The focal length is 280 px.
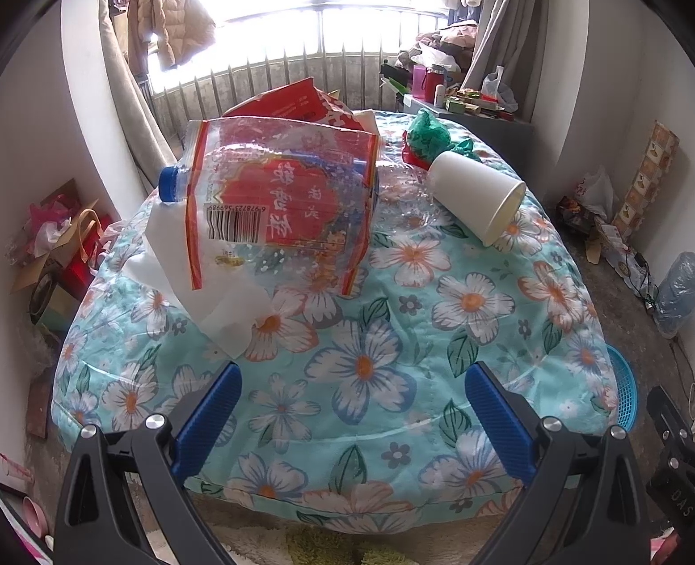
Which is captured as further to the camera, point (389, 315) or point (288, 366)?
point (389, 315)

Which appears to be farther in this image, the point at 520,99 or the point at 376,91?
the point at 376,91

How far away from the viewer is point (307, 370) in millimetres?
180

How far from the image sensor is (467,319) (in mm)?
200

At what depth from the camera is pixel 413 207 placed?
286 mm

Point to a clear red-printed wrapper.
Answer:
(283, 203)

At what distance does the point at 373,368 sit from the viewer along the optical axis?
0.181 m

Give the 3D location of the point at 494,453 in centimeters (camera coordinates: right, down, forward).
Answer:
(10.0, 11.5, 13.9)

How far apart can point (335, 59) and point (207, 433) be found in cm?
243.1

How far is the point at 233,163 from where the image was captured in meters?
0.171

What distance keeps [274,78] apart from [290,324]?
7.679 feet

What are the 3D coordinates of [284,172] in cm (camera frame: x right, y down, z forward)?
(-4.4, -7.8, 18.0)

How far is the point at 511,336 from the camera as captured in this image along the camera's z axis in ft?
0.621

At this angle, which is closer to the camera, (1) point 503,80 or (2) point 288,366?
(2) point 288,366

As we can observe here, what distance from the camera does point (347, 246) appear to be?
197 millimetres

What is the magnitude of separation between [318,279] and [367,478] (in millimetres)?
141

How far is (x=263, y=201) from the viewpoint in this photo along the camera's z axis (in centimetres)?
17.2

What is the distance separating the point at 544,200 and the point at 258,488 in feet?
5.151
